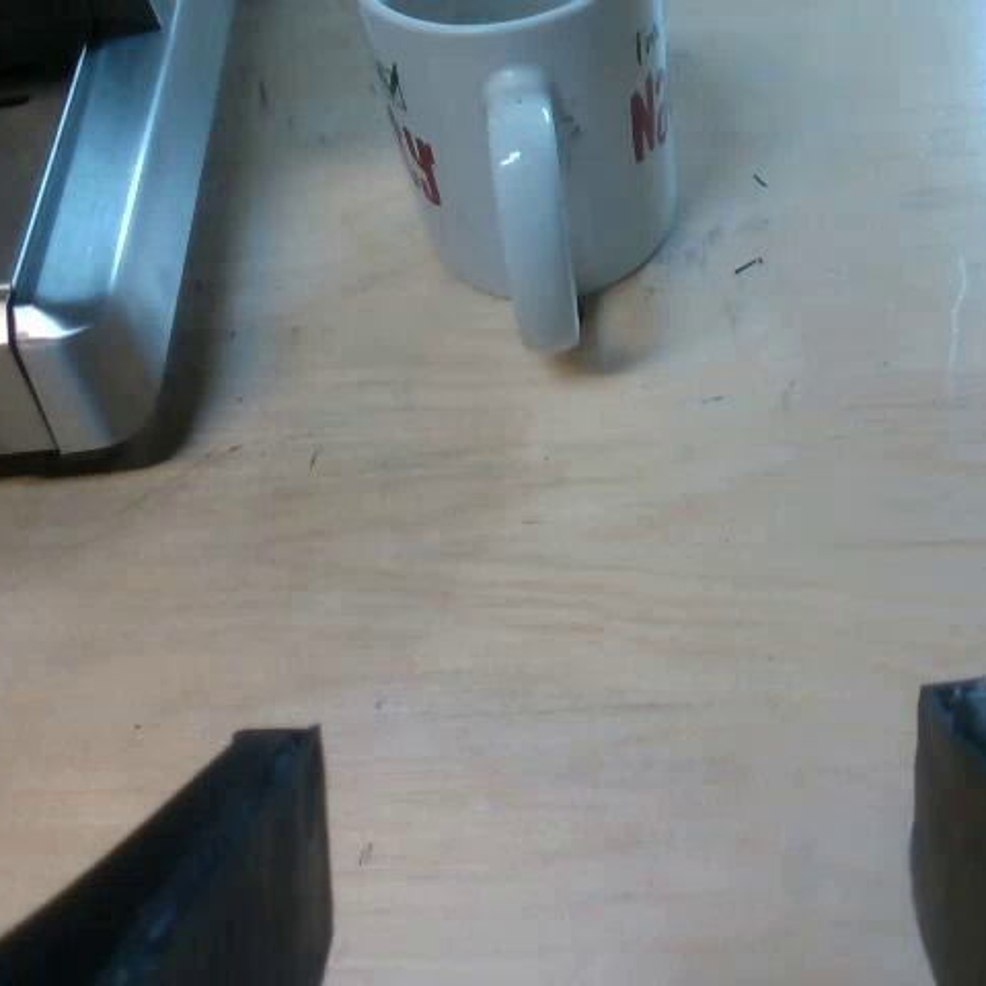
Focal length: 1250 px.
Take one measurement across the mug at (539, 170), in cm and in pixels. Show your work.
Physical size ≈ 7.7 cm
Edge pixels: (412, 179), (674, 161)
Size in pixels = sqrt((674 - 412)^2 + (179 - 161)^2) = 263 px
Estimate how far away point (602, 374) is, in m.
0.361
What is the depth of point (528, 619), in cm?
31.9
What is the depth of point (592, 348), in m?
0.367
